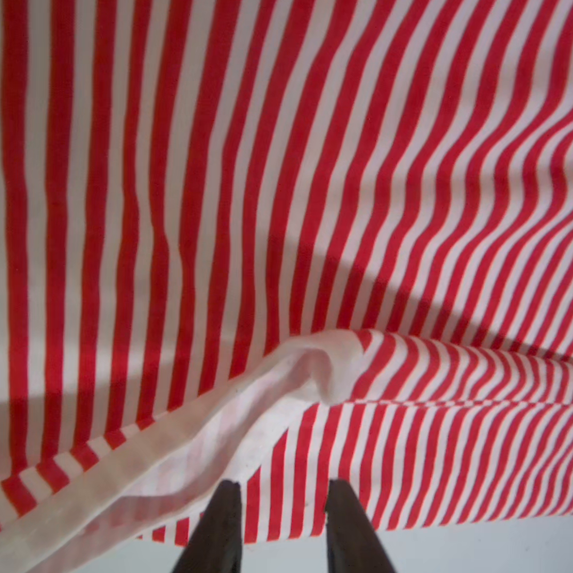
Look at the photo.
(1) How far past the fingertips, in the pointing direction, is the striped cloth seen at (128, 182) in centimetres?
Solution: 5
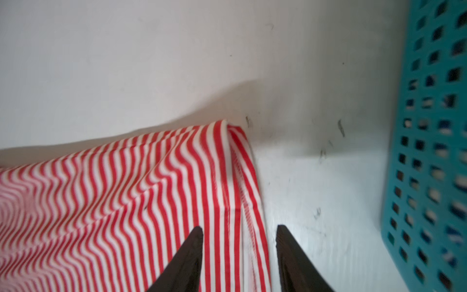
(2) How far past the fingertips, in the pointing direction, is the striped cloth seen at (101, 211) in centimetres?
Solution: 5
